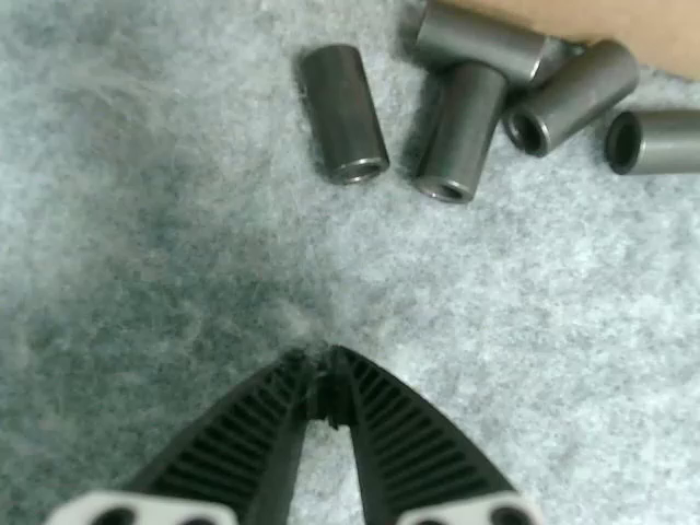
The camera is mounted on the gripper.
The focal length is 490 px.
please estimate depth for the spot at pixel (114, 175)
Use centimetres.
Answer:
14 cm.
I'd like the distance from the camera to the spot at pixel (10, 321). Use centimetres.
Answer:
13 cm.
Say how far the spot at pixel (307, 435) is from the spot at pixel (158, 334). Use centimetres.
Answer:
5 cm.
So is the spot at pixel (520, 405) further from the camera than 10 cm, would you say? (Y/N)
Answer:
Y.
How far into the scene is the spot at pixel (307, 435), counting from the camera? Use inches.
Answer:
5 in.
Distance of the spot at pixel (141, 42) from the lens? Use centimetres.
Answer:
14 cm.
